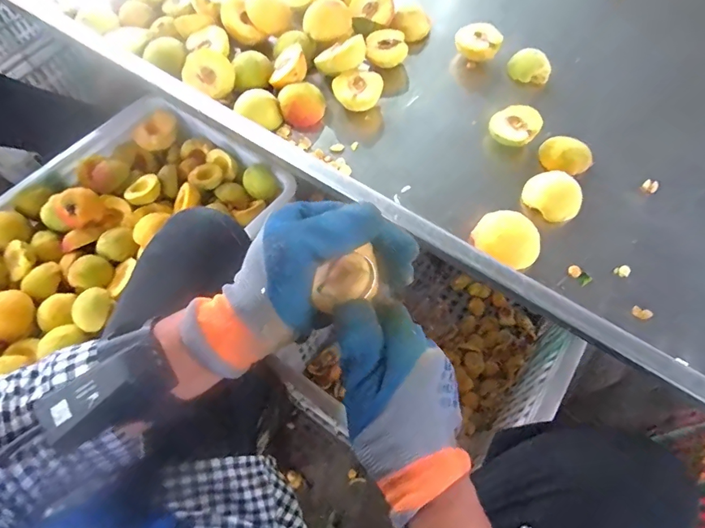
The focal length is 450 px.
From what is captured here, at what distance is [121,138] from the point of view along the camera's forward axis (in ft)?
2.496

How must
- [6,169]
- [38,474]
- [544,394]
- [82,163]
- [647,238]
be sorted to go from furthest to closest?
[6,169]
[82,163]
[544,394]
[647,238]
[38,474]

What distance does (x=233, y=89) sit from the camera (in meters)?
0.569

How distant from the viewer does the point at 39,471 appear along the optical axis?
0.270 meters

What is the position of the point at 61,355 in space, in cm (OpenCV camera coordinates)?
(-18.7, 5.9, 28.6)

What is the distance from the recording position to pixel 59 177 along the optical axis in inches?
27.63

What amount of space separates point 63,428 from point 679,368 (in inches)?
17.08

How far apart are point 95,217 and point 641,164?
73.7 centimetres

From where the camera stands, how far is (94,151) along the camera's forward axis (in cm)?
73.8

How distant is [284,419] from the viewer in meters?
0.697

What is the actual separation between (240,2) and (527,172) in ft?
1.469

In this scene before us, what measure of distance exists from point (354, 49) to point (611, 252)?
384 millimetres

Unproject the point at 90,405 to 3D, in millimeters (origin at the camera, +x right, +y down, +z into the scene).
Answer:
(-137, 74, 232)

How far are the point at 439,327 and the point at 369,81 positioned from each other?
0.453 metres

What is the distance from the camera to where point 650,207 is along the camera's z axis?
0.486 metres

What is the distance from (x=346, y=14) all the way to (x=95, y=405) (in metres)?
0.560

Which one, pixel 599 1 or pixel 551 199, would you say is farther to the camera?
pixel 599 1

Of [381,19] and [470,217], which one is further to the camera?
[381,19]

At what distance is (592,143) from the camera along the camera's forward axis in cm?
53.8

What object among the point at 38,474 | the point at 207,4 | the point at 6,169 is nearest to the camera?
the point at 38,474

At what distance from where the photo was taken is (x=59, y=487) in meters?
0.286

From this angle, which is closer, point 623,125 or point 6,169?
point 623,125

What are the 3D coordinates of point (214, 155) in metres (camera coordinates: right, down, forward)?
(-0.222, -0.174, 0.717)
